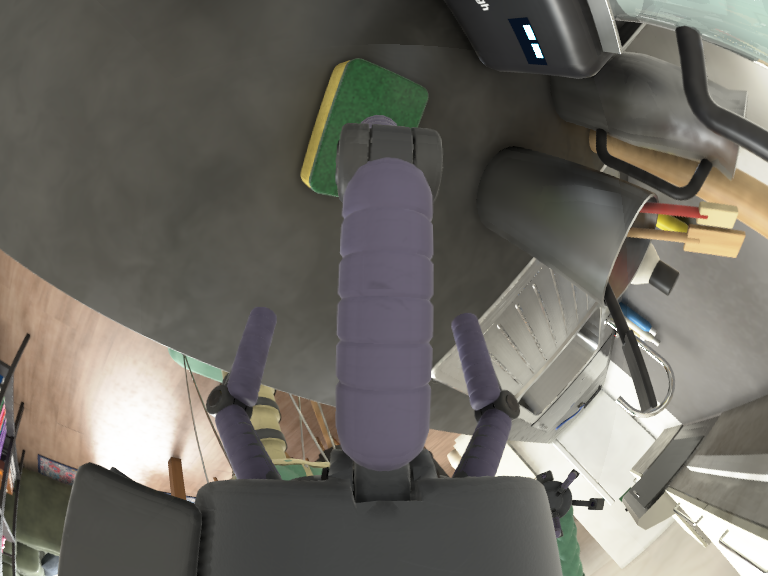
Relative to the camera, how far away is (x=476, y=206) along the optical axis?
312 mm

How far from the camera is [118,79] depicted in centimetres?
11.2

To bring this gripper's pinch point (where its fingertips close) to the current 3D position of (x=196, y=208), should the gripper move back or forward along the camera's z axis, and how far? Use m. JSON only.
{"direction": "forward", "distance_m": 0.056}

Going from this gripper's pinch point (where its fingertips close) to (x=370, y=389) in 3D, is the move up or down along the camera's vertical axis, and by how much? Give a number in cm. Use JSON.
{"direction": "down", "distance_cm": 2.0}

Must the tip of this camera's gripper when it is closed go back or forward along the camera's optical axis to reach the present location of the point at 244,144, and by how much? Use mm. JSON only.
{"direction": "forward", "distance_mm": 51}

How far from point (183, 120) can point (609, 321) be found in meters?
1.15

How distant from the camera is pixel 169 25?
11.0 centimetres

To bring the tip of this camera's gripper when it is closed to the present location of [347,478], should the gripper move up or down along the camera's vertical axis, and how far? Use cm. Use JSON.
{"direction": "down", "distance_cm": 3.4}

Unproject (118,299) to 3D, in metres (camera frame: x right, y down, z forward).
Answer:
(-0.211, 0.009, 0.183)

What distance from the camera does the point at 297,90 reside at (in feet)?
0.58

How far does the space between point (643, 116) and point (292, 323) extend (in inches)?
15.63

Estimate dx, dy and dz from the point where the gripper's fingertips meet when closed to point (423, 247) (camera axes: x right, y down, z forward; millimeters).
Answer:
(12, 2, -89)

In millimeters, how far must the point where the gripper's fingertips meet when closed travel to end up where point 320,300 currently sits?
161

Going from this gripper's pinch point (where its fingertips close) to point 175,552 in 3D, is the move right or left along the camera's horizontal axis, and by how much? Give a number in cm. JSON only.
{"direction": "left", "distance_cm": 2.3}

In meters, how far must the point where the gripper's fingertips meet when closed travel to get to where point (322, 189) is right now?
0.09

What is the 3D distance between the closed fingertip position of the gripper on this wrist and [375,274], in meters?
0.09

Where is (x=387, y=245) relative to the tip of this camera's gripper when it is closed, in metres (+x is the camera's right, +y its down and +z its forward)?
(0.007, 0.002, -0.091)

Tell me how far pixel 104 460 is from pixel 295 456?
1.38m

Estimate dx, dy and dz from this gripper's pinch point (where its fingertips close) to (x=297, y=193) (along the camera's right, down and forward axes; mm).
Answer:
(-58, -64, 89)

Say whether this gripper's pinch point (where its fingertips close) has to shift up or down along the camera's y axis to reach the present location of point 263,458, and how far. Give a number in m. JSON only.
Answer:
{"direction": "down", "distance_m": 0.062}
